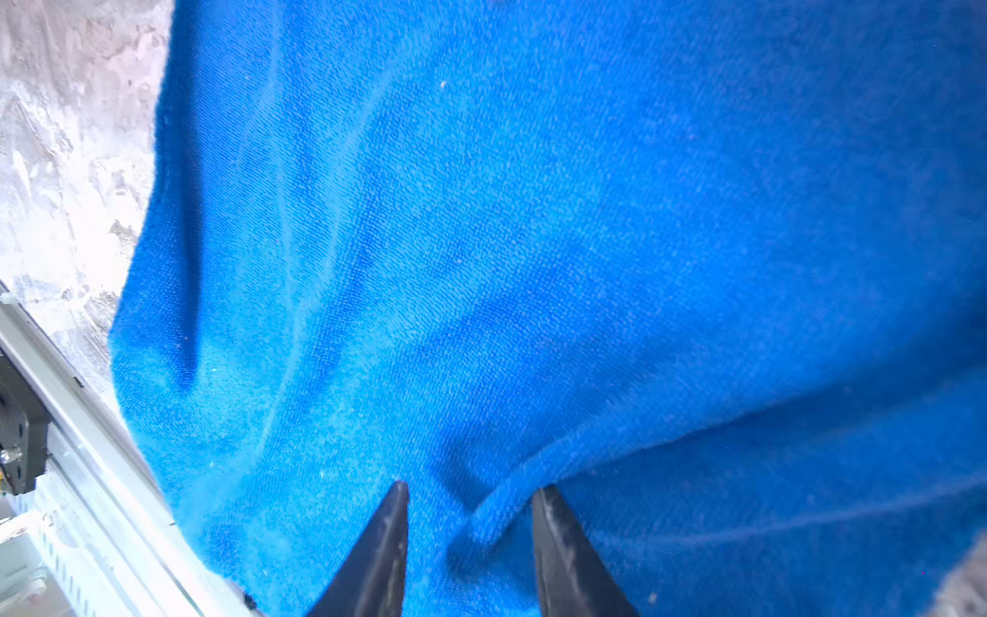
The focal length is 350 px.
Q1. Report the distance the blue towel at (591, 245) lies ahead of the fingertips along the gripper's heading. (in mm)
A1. 17 mm

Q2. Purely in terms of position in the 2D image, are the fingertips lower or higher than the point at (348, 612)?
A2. higher

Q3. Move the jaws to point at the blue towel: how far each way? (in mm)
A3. 30 mm right; 62 mm up

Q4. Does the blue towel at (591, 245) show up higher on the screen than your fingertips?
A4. yes

